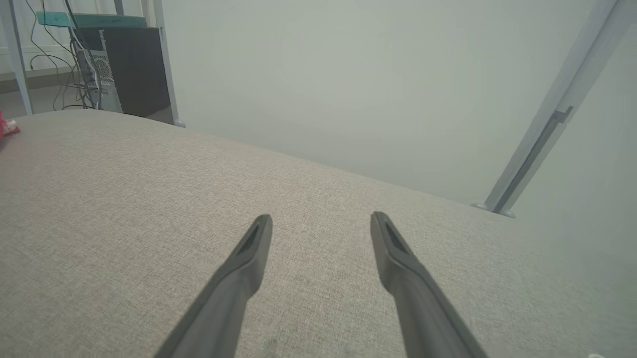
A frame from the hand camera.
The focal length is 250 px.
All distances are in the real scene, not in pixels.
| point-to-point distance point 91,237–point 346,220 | 22.7 centimeters. |
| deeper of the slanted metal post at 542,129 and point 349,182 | The slanted metal post at 542,129. |
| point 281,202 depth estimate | 27.4 centimeters. |
